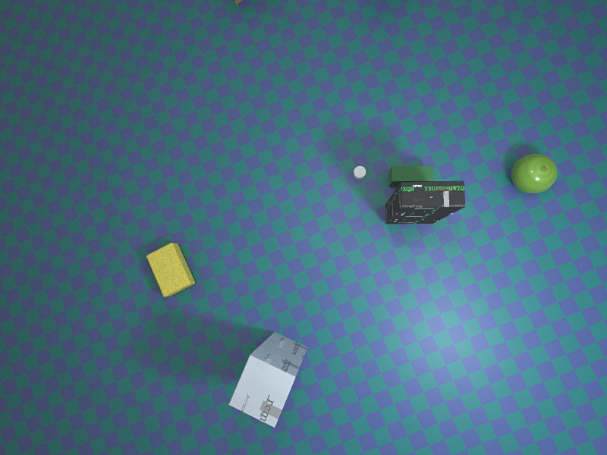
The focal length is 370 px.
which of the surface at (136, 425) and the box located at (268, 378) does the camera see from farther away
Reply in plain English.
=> The surface at (136, 425) is more distant.
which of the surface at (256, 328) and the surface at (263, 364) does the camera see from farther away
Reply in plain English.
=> The surface at (256, 328) is more distant.
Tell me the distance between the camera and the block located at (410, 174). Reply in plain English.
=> 0.662 m, roughly.
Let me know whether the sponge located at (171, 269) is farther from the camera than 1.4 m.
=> No.
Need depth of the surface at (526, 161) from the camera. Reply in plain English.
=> Somewhere near 0.634 m.
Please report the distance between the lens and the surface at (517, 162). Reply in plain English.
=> I'd say 0.651 m.
